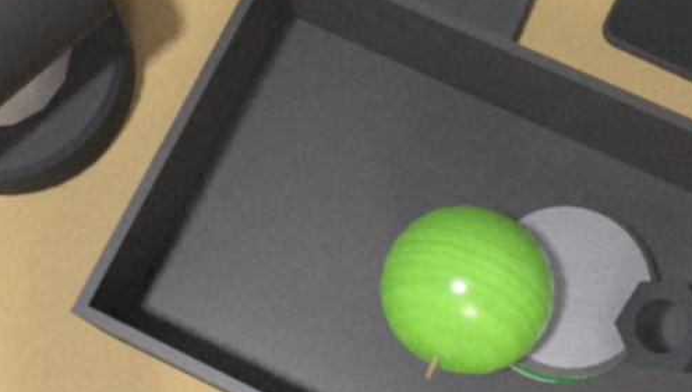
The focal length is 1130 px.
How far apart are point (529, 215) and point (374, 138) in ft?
0.314

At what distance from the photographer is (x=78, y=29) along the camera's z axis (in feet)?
1.672

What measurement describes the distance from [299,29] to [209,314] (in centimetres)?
15.9

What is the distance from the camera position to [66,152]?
56.1 cm

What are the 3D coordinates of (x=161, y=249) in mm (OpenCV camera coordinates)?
(-94, 27, 570)

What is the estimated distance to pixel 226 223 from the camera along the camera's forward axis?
58.0cm

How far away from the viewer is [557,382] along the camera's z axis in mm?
548

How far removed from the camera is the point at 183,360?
0.490 m

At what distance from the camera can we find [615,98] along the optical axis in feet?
1.693

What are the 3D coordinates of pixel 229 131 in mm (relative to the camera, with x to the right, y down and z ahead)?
(-61, -34, 592)

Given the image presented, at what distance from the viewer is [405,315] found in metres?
0.475

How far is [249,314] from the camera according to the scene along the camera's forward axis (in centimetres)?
56.7
